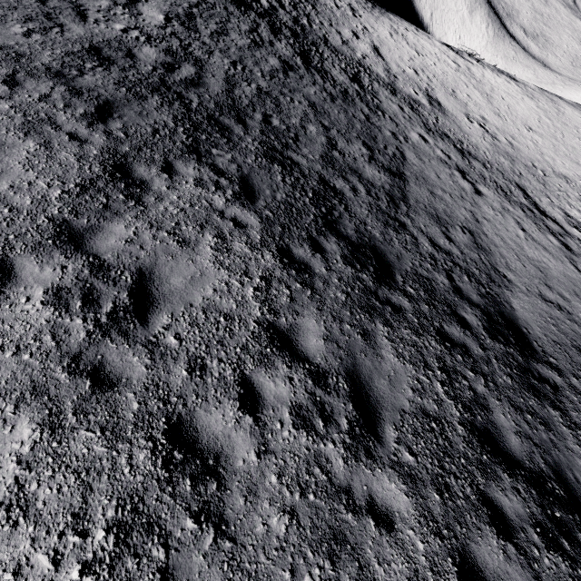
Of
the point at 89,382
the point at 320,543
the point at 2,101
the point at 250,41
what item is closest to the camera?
the point at 320,543

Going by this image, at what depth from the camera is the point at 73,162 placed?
20.0 ft

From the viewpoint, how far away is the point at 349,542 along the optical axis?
3.59 metres

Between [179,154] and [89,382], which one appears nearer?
[89,382]

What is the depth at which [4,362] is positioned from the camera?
12.0 feet

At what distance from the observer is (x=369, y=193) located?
33.5 feet

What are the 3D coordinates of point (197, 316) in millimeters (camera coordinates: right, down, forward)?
(-1579, 439, 4930)

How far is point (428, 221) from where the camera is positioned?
34.7 feet

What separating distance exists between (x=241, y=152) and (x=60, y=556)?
906 cm

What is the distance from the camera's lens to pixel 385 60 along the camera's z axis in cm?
2167

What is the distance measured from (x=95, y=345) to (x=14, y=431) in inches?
48.2

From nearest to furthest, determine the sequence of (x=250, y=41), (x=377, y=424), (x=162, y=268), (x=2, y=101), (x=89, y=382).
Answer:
1. (x=89, y=382)
2. (x=377, y=424)
3. (x=162, y=268)
4. (x=2, y=101)
5. (x=250, y=41)

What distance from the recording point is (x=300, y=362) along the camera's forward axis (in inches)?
197

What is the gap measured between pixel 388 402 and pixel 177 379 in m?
3.52

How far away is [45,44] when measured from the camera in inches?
324

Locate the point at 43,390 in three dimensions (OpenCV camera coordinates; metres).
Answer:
(-3.06, 1.24, 3.60)

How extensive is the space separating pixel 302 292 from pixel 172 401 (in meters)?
3.14

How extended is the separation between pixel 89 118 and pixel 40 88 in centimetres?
143

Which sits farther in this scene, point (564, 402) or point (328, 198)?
point (328, 198)

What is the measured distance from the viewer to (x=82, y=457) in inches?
130

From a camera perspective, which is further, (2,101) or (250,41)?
(250,41)

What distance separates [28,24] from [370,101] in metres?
15.2

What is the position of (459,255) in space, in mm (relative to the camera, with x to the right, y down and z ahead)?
(5669, -1170, 9727)
